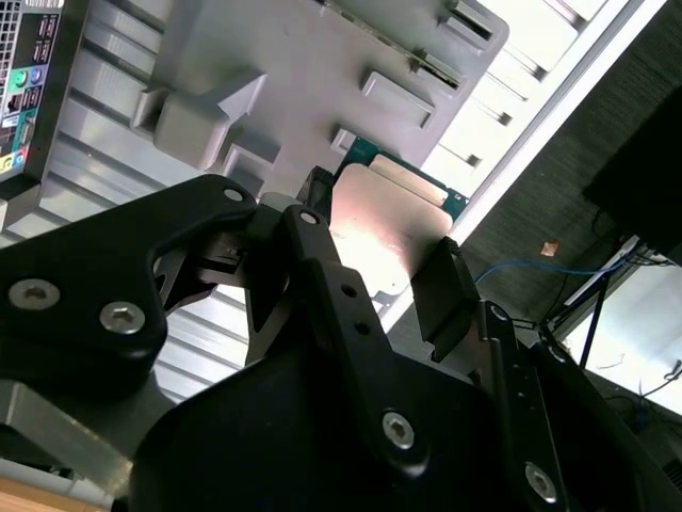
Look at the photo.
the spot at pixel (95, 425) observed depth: 6 centimetres
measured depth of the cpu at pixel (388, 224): 15 centimetres
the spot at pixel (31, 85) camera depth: 30 centimetres
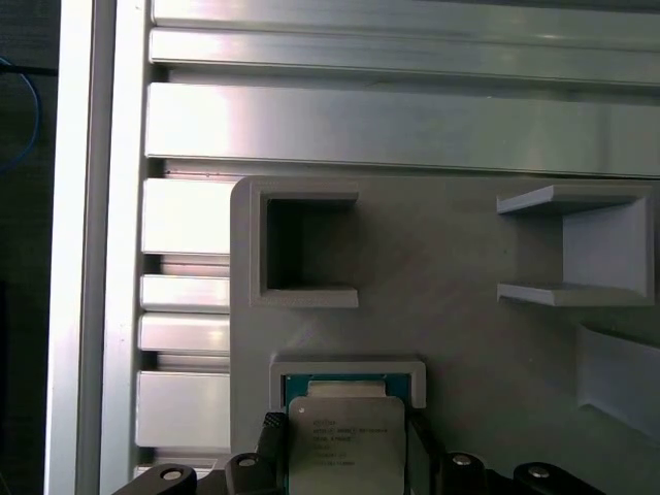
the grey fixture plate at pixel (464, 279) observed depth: 16 centimetres
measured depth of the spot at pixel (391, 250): 16 centimetres
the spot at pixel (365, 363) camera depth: 16 centimetres
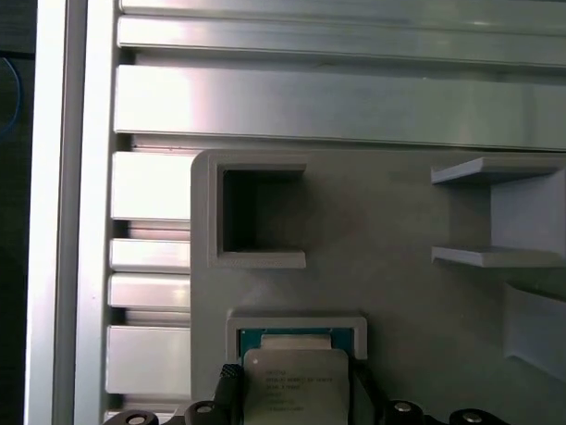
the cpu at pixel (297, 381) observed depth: 14 centimetres
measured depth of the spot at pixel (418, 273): 16 centimetres
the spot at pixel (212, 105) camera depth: 17 centimetres
